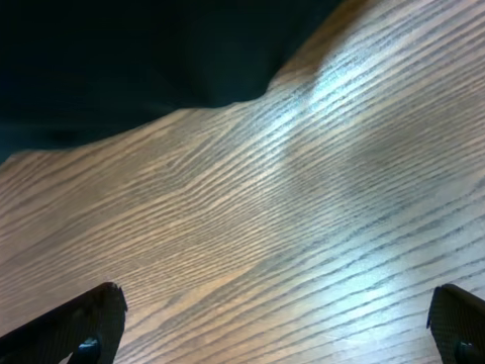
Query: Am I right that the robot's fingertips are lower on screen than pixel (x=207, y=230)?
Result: Yes.
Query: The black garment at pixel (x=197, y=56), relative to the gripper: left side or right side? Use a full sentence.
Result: For alignment with the black garment at pixel (x=197, y=56), the direction of travel is left.
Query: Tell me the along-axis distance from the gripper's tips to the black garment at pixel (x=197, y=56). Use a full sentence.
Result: Moving straight along its axis, the tool tip reaches the level of the black garment at pixel (x=197, y=56) after 5.5 inches.
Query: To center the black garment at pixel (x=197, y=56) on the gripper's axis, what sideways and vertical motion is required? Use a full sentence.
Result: The sideways and vertical offset from the gripper's axis to the black garment at pixel (x=197, y=56) is 1.9 inches left and 2.3 inches up.
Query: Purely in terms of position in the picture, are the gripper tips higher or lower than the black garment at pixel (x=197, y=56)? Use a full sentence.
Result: In the picture, the gripper tips appear lower than the black garment at pixel (x=197, y=56).
